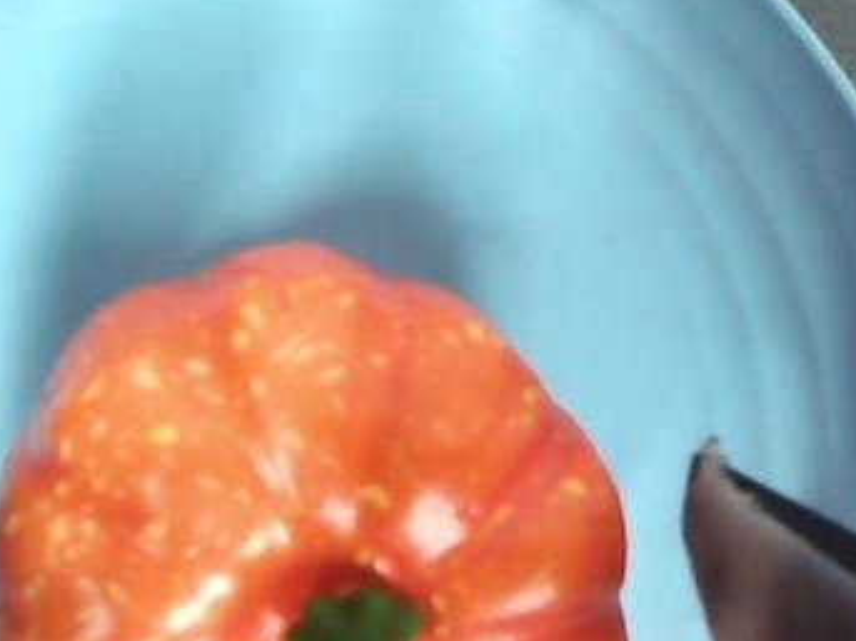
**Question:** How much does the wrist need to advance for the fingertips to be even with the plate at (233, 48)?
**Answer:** 2.4 inches

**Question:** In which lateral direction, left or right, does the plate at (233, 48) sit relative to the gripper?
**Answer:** left

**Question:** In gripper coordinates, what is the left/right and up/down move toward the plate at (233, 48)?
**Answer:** 0.4 inches left, 1.6 inches up

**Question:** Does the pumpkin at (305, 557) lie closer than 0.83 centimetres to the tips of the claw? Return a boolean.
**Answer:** false

